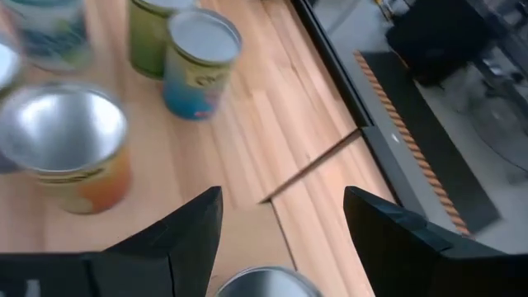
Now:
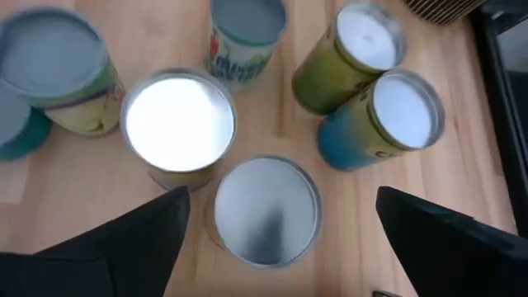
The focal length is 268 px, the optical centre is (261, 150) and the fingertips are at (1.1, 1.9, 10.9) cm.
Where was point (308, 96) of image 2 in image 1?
[141, 59]
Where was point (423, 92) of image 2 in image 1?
[219, 22]
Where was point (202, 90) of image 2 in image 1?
out of view
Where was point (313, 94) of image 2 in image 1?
[143, 55]
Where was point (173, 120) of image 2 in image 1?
out of view
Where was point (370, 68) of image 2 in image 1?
[161, 7]
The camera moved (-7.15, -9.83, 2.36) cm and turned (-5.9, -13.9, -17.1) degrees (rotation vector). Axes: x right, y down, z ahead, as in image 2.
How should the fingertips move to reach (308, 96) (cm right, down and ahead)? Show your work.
Same point in image 1: (141, 59)
Lens distortion: small
With the camera's turn undone = (141, 59) rotated by (5.9, 13.9, 17.1) degrees = (243, 12)
Shift in y = 12 - 96 = -84 px
Pixels from centre = 12 - 150 = -138 px
Depth = (focal length * move down - pixels from centre * move ahead) / shift = (268 * (-9.83) - (-138) * 2.36) / (-84) = (-2634.44 - (-325.68)) / (-84) = -2308.76 / (-84) = 27.5 cm
Right of the camera = (x - centre x) * depth / focal length = (308 - 261) * 27.5 / 268 = 4.8 cm
Down from the camera = (y - centre y) * depth / focal length = (96 - 150) * 27.5 / 268 = -5.5 cm
Offset = (right, down, depth) - fingertips = (4.8, -5.5, 27.5) - (1.1, 1.9, 10.9) = (3.7, -7.4, 16.6) cm
Is that point where the fingertips would close? no
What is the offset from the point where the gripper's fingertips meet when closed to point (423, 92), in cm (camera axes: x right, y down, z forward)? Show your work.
Same point in image 1: (219, 22)
Lens distortion: small
With the camera's turn undone = (219, 22) rotated by (5.9, 13.9, 17.1) degrees = (329, -12)
Shift in y = -12 - 92 = -104 px
Pixels from centre = -12 - 150 = -162 px
Depth = (focal length * move down - pixels from centre * move ahead) / shift = (268 * (-9.83) - (-162) * 2.36) / (-104) = (-2634.44 - (-382.32)) / (-104) = -2252.12 / (-104) = 21.7 cm
Right of the camera = (x - centre x) * depth / focal length = (423 - 261) * 21.7 / 268 = 13.1 cm
Down from the camera = (y - centre y) * depth / focal length = (92 - 150) * 21.7 / 268 = -4.7 cm
Offset = (right, down, depth) - fingertips = (13.1, -4.7, 21.7) - (1.1, 1.9, 10.9) = (12.0, -6.6, 10.8) cm
Is that point where the fingertips would close? no
